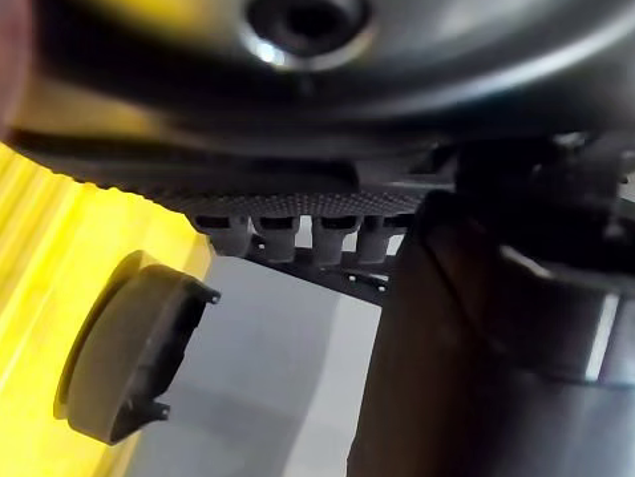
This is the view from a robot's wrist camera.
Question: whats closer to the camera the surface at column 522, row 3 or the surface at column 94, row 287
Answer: surface at column 522, row 3

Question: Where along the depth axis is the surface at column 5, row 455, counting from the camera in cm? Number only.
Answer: 19.4

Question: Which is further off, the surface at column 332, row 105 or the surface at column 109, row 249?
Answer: surface at column 109, row 249

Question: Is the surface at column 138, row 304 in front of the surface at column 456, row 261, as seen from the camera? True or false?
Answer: False.

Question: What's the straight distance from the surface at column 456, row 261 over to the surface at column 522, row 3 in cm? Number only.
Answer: 2.8

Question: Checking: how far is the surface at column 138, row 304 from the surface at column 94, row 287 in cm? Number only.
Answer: 2.9

